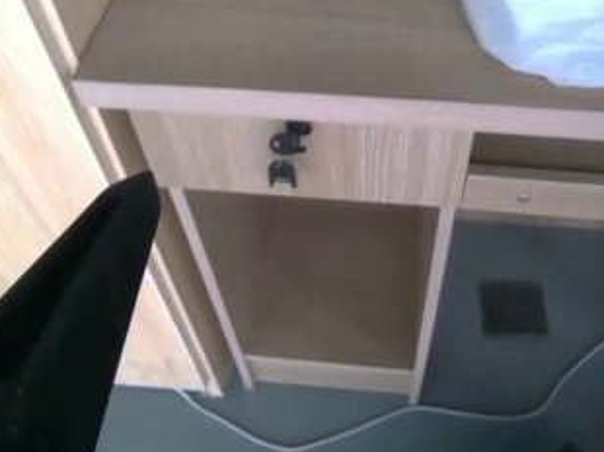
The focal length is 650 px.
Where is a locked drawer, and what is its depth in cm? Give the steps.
Pixel: (230, 154)
Edges: (145, 150), (464, 168)
Size in the image = √((464 - 145)² + (168 - 150)²) = 320 px
Real size ≈ 28.5 cm
Depth = focal length · real size / size in the image = 650 · 28.5 / 320 = 57.9 cm
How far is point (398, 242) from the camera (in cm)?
108.4
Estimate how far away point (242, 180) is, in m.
0.599
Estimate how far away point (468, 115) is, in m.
0.500
